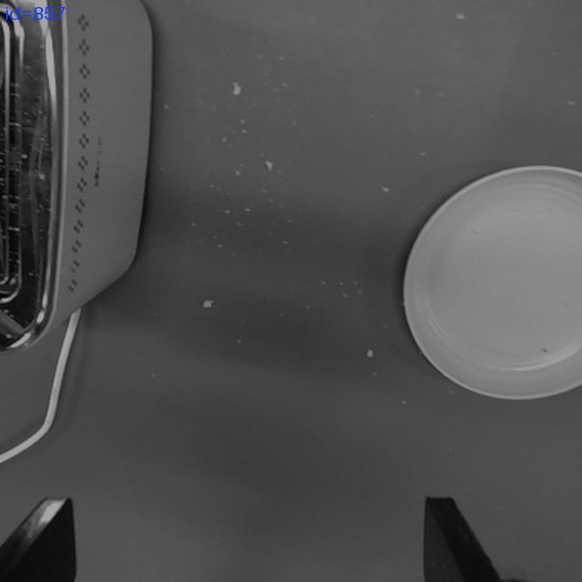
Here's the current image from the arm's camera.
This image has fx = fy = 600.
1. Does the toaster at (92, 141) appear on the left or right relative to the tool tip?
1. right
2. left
2
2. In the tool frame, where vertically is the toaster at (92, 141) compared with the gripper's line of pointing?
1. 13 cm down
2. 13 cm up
2
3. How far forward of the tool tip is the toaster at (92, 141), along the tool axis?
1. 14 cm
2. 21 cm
2
